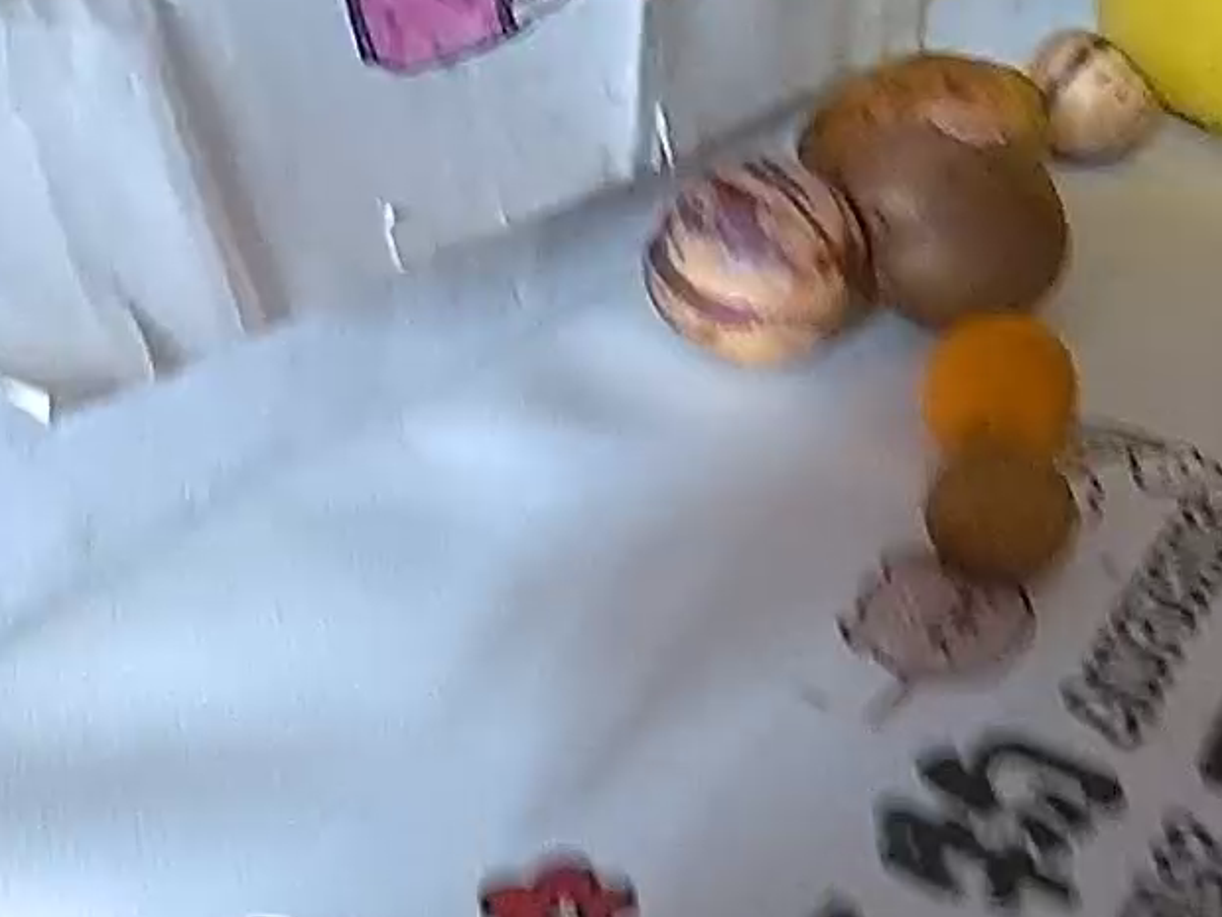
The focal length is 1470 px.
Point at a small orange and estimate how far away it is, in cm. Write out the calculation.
Location: (994, 383)
Edge pixels: (923, 381), (1077, 387)
Size in the image = sqrt((1077 - 923)^2 + (387 - 381)^2) = 154 px
Physical size: about 3.3 cm
Depth = focal length * physical size / size in the image = 1470 * 3.3 / 154 = 31.5 cm
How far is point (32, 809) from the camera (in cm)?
20.9
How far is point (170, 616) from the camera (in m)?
0.25
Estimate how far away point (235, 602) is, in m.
0.26
